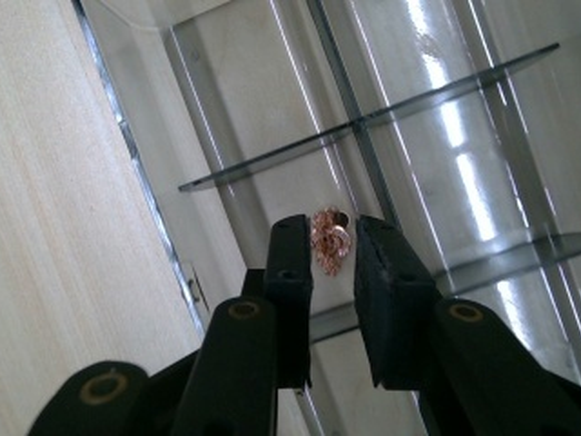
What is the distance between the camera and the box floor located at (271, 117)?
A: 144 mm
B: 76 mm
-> A
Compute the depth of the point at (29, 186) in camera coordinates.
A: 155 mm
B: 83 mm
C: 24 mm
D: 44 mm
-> A
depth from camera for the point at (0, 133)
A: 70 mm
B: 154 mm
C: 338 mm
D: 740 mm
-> B
